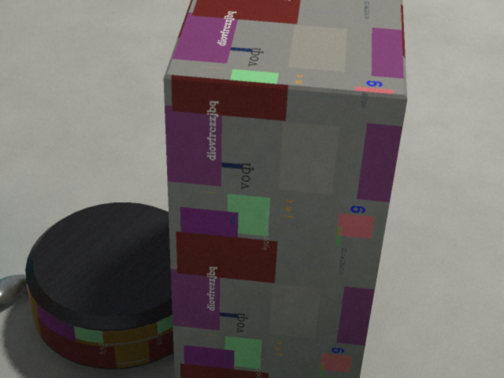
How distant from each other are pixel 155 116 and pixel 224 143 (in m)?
0.333

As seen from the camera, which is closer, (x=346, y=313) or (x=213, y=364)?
(x=346, y=313)

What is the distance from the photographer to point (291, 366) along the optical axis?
0.959 ft

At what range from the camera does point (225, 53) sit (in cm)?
23.5

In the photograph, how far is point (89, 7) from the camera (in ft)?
2.206

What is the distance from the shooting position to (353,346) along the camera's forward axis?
283mm

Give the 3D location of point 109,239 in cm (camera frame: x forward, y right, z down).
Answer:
(42.3, -6.8, 2.4)

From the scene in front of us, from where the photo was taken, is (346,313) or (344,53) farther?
(346,313)

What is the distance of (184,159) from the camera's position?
0.242 meters

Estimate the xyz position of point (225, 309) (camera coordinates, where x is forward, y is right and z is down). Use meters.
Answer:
(0.278, -0.008, 0.038)

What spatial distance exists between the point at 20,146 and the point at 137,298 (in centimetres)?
18.4

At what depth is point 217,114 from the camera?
9.12 inches

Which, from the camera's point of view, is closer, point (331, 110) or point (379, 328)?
point (331, 110)

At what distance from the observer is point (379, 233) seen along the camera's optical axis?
251 millimetres

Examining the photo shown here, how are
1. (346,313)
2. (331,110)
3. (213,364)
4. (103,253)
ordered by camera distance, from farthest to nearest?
(103,253) > (213,364) > (346,313) > (331,110)

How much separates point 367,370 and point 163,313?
9.9 centimetres

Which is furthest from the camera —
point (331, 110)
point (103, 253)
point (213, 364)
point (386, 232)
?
point (386, 232)

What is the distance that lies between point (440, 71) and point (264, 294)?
0.385 m

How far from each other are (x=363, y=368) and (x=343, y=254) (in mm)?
168

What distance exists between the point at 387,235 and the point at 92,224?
16.1cm

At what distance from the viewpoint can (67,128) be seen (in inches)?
21.67

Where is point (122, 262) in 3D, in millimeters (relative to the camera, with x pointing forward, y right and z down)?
(411, -60, 34)

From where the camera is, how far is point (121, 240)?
1.385 feet
